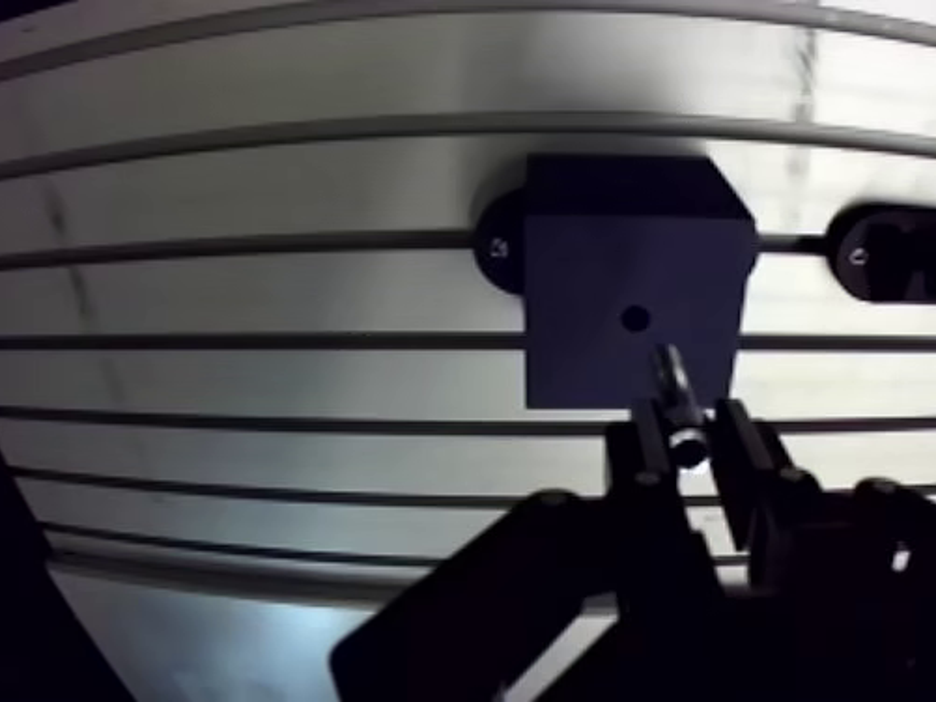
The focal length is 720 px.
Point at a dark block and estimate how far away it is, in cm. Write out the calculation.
Location: (641, 230)
Edge pixels: (525, 281), (746, 281)
Size in the image = 746 − 525 = 221 px
Physical size ≈ 7.3 cm
Depth = focal length × physical size / size in the image = 720 × 7.3 / 221 = 23.8 cm
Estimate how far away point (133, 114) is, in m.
0.261
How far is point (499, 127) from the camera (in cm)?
27.9
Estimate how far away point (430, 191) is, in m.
0.287
